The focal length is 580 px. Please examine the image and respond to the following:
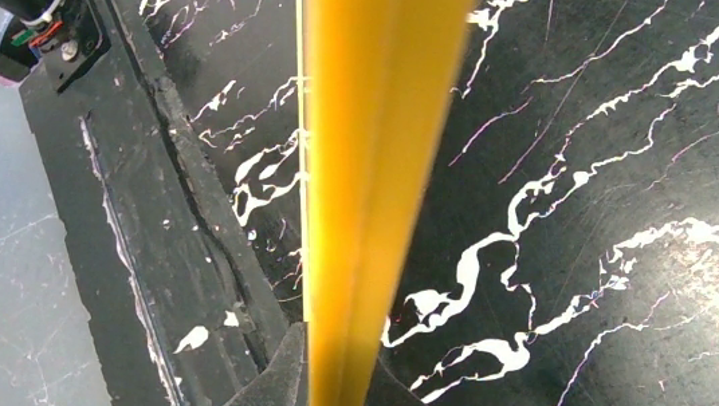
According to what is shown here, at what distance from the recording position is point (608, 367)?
25.5 cm

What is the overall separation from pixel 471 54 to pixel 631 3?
0.081m

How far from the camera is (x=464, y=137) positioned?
12.61 inches

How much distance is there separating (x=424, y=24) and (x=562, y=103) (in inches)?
10.98

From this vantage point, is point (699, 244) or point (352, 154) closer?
point (352, 154)

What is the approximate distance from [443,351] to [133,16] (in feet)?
1.267

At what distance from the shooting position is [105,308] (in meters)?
0.416

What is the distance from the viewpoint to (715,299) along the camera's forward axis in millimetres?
245

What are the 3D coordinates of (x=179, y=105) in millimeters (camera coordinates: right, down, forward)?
(-135, -73, 438)

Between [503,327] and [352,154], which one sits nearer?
[352,154]

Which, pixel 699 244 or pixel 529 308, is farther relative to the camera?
pixel 529 308

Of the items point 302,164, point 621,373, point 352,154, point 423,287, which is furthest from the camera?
point 302,164

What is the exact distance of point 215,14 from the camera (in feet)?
1.464

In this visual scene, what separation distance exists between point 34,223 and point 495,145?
39.3 cm

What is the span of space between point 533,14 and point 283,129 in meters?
0.163

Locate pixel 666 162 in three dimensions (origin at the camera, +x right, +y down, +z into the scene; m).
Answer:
(0.139, -0.018, 0.270)

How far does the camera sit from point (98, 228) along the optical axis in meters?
0.444

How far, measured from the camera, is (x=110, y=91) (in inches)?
18.97

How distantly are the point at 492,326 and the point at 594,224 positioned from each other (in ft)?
0.222

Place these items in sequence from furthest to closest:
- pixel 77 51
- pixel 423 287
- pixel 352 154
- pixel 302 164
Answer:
1. pixel 77 51
2. pixel 302 164
3. pixel 423 287
4. pixel 352 154

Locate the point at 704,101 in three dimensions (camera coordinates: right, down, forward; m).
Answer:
(0.155, -0.045, 0.270)

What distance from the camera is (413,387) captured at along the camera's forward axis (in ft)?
0.962

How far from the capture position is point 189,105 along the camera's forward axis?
432 mm
